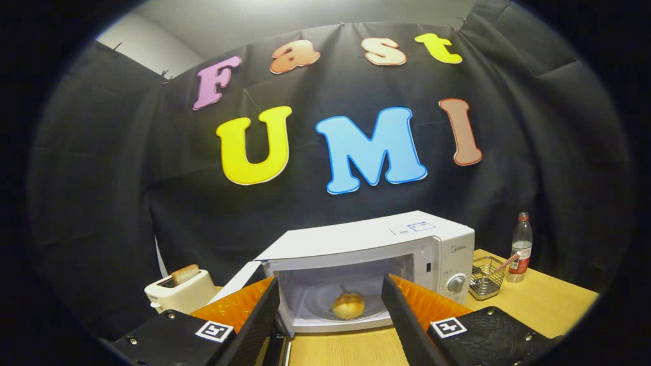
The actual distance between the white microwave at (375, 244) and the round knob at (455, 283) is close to 7in.
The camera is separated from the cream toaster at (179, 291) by 12in.
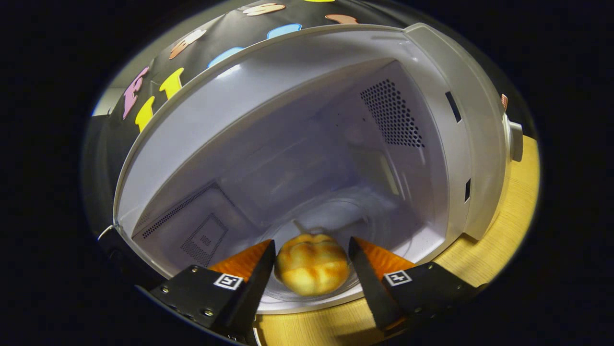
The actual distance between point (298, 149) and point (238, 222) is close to 8in.
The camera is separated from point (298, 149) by 10in.
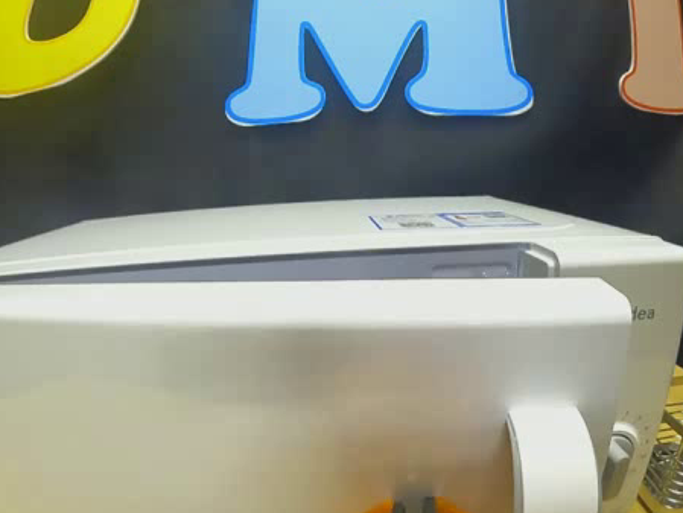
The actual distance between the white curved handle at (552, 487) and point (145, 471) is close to 5in.
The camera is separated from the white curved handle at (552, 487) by 4in.
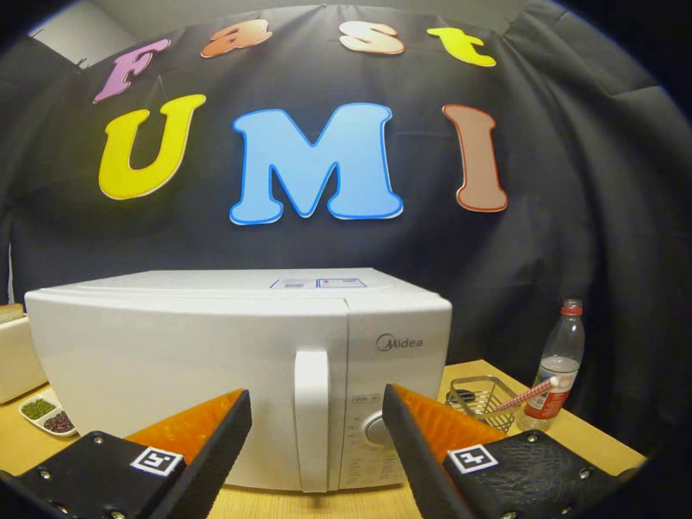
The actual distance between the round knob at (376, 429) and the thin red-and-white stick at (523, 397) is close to 7in.
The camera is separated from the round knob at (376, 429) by 6in.
